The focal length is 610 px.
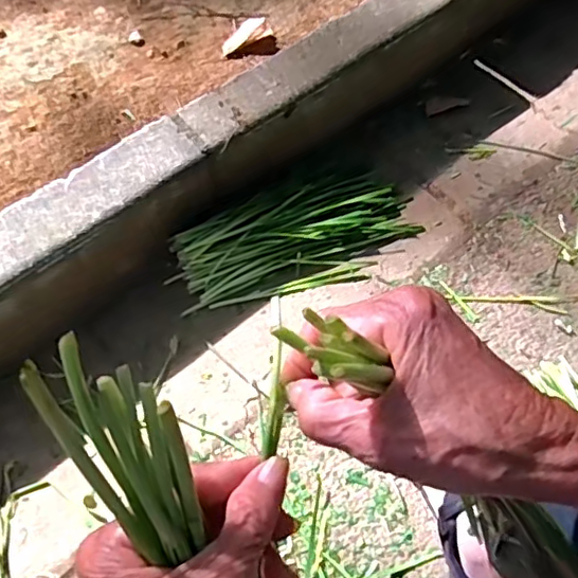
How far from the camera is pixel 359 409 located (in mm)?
227

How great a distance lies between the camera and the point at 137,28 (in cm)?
100.2

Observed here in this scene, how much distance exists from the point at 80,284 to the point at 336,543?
0.418 m

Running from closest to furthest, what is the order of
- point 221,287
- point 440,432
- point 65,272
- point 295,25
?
1. point 440,432
2. point 65,272
3. point 221,287
4. point 295,25

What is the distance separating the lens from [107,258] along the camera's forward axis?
0.731 metres

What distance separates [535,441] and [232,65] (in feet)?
2.890

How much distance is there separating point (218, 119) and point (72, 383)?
0.628 meters

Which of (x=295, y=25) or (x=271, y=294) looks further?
(x=295, y=25)

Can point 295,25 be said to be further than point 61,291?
Yes

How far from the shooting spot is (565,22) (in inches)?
38.51

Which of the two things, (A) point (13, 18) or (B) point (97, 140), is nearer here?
(B) point (97, 140)

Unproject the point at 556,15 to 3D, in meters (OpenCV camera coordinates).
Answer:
(0.436, -0.447, 0.988)

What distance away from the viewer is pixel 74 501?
677 mm

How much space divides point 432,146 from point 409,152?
38 mm

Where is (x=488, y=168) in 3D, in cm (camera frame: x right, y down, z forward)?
(29.5, -17.8, 89.7)

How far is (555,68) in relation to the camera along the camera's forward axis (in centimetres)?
97.0

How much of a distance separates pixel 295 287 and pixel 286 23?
0.489 meters

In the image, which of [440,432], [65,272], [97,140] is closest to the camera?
[440,432]

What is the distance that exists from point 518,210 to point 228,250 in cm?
42.1

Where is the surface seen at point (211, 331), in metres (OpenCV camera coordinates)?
(-0.099, 0.055, 0.771)

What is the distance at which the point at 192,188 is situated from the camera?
758mm

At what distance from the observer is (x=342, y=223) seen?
2.694 ft

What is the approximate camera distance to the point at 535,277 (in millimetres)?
816
